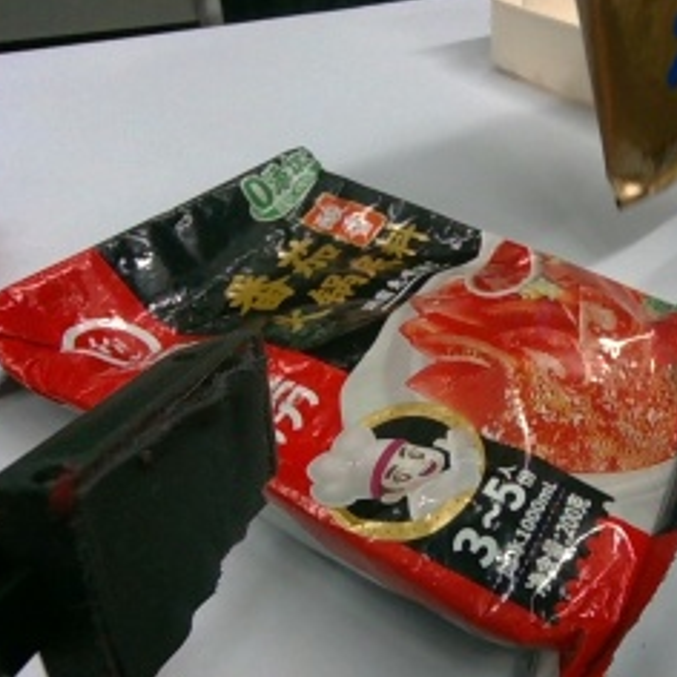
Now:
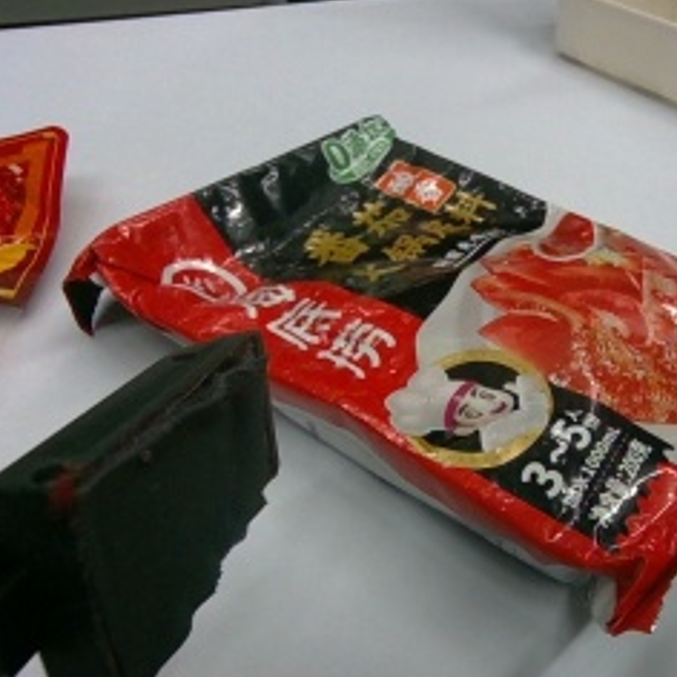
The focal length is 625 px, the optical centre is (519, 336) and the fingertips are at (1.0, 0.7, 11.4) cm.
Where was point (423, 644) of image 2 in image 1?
out of view
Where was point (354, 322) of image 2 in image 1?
[274, 380]
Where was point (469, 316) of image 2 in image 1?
[396, 366]
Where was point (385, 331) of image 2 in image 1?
[308, 388]
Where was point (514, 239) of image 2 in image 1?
[447, 274]
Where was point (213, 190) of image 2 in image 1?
[119, 241]
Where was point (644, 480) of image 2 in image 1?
[583, 539]
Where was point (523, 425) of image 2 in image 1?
[454, 487]
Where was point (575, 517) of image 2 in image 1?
[511, 587]
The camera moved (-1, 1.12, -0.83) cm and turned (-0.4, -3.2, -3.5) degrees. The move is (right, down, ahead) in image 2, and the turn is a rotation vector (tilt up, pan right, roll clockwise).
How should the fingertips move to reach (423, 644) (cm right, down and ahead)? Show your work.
In image 1: out of view, so can't triangulate
Depth ≈ 14.6 cm
Right of the camera = (x − centre x) × depth ÷ focal length = (423 − 519) × 14.6 ÷ 625 = -2.2 cm
Down from the camera = (y − centre y) × depth ÷ focal length = (644 − 336) × 14.6 ÷ 625 = 7.2 cm
From the fingertips = (right, down, depth) − fingertips = (-2.2, 7.2, 14.6) − (1.0, 0.7, 11.4) = (-3.2, 6.5, 3.2) cm
Between the fingers? no
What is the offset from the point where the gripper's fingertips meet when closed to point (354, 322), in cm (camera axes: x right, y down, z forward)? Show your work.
In image 1: (274, 380)
Lens distortion: small
Without the rotation = (274, 380) rotated by (0.4, 3.2, 3.5) degrees = (311, 361)
Shift in x = 311 − 354 = -43 px
Pixels from centre = 311 − 519 = -208 px
Depth = (focal length × move right − pixels from centre × move ahead) ÷ shift = (625 × (-1) − (-208) × (-0.83)) ÷ (-43) = (-625 − 172.64) ÷ (-43) = -797.64 ÷ (-43) = 18.5 cm
Right of the camera = (x − centre x) × depth ÷ focal length = (354 − 519) × 18.5 ÷ 625 = -4.9 cm
Down from the camera = (y − centre y) × depth ÷ focal length = (322 − 336) × 18.5 ÷ 625 = -0.4 cm
From the fingertips = (right, down, depth) − fingertips = (-4.9, -0.4, 18.5) − (1.0, 0.7, 11.4) = (-5.9, -1.1, 7.1) cm
Between the fingers? no
